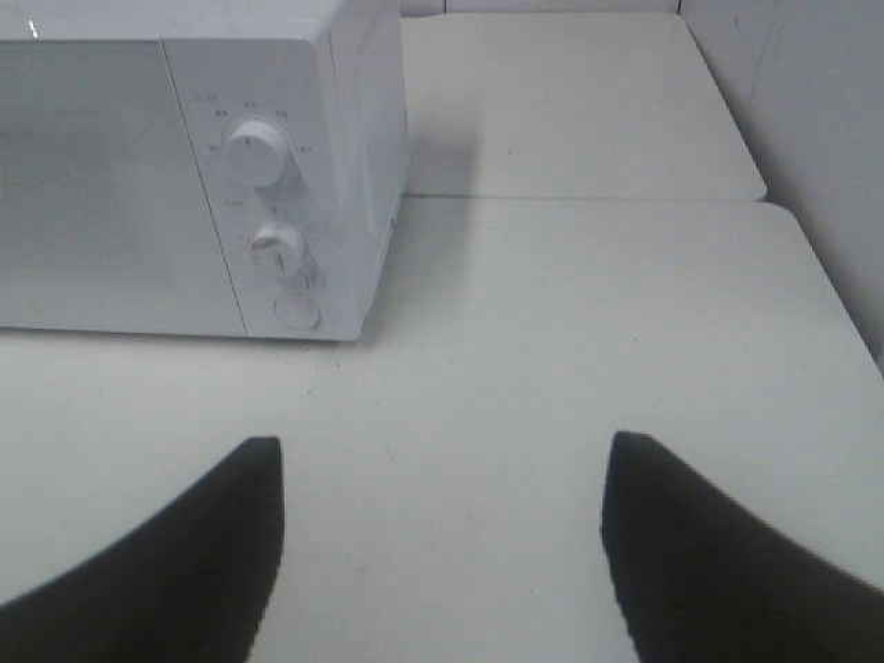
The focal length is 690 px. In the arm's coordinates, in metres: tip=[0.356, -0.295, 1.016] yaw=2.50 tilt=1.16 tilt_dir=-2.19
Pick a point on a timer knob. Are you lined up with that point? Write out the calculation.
Timer knob: at (256, 145)
Spot straight below the gripper: below the picture
Offset right in the picture ~ -0.114 m
Offset up in the picture ~ 0.312 m
Picture right, in the arm's axes = (cos(yaw), sin(yaw)) = (cos(2.50), sin(2.50)) = (-0.801, 0.598)
Picture up, in the arm's axes = (-sin(yaw), cos(yaw)) = (-0.598, -0.801)
Move = offset right * picture right + offset up * picture up = -0.114 * (-0.801, 0.598) + 0.312 * (-0.598, -0.801) = (-0.095, -0.318) m
Target = tip + move = (0.356, -0.295) + (-0.095, -0.318) = (0.261, -0.613) m
Distance to move = sqrt((-0.095)**2 + (-0.318)**2) = 0.332 m
Lined up (within 0.02 m)? 0.332 >= 0.02, so no
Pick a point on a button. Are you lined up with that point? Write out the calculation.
Button: at (296, 310)
Spot straight below the gripper: below the picture
Offset right in the picture ~ -0.116 m
Offset up in the picture ~ 0.317 m
Picture right, in the arm's axes = (cos(yaw), sin(yaw)) = (cos(2.50), sin(2.50)) = (-0.801, 0.598)
Picture up, in the arm's axes = (-sin(yaw), cos(yaw)) = (-0.598, -0.801)
Move = offset right * picture right + offset up * picture up = -0.116 * (-0.801, 0.598) + 0.317 * (-0.598, -0.801) = (-0.097, -0.323) m
Target = tip + move = (0.356, -0.295) + (-0.097, -0.323) = (0.259, -0.618) m
Distance to move = sqrt((-0.097)**2 + (-0.323)**2) = 0.337 m
Lined up (within 0.02 m)? 0.337 >= 0.02, so no
